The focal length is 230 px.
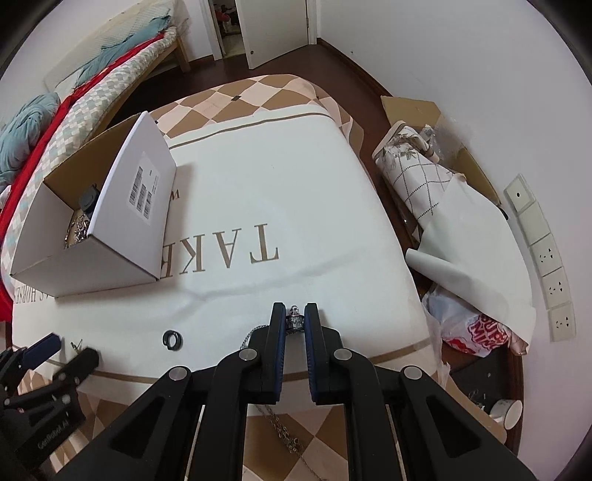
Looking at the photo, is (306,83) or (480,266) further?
(480,266)

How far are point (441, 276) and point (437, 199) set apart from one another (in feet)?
0.583

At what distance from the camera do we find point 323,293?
0.137m

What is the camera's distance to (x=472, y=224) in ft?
1.359

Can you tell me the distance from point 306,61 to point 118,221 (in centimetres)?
178.9

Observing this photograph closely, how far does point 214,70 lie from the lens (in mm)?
1299

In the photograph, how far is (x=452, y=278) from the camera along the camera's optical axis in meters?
0.408

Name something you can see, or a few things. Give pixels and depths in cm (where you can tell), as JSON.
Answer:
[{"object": "plastic bag", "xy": [477, 329], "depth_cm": 36.5}, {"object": "cup", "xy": [507, 412]}]

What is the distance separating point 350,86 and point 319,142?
1.238 meters

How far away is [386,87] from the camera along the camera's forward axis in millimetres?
862

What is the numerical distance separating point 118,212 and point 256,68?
1.708 meters

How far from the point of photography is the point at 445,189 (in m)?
0.460

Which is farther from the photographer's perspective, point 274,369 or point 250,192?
point 250,192

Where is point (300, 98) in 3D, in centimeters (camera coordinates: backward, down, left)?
(-22.6, -18.1, -0.8)

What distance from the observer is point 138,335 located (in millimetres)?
130

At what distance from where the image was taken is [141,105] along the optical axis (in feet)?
3.929

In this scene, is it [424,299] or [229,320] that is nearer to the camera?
[229,320]

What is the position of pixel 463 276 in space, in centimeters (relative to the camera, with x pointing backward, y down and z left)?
(-38.7, 5.2, -35.9)
